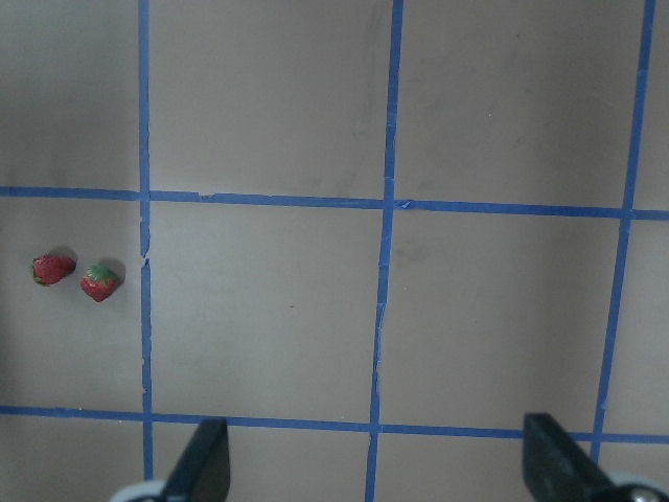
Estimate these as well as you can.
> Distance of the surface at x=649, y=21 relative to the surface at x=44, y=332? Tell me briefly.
About 26.6in apart.
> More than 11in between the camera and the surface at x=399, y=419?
yes
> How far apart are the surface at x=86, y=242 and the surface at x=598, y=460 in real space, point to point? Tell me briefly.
approx 23.1in
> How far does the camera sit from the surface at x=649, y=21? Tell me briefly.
The surface at x=649, y=21 sits about 17.9in away.
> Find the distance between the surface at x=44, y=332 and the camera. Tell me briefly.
The depth is 20.0in.
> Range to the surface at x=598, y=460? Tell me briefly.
About 20.5in from the camera.
